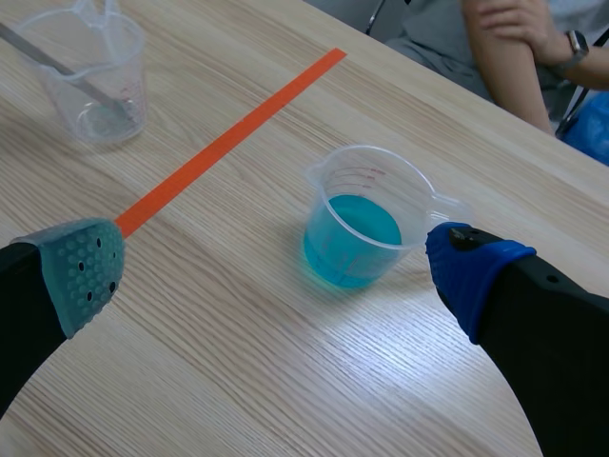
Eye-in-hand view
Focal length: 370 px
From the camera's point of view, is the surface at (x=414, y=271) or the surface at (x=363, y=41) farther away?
surface at (x=363, y=41)
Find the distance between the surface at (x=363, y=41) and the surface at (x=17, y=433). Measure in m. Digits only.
0.554
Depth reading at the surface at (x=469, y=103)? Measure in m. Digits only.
0.493
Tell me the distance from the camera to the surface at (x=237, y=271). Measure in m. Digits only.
0.308
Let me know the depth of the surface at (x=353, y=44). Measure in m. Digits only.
0.516
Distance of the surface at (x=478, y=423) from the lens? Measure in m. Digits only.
0.279
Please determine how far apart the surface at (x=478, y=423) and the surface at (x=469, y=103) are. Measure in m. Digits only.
0.389
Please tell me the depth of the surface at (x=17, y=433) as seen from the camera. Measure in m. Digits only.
0.227
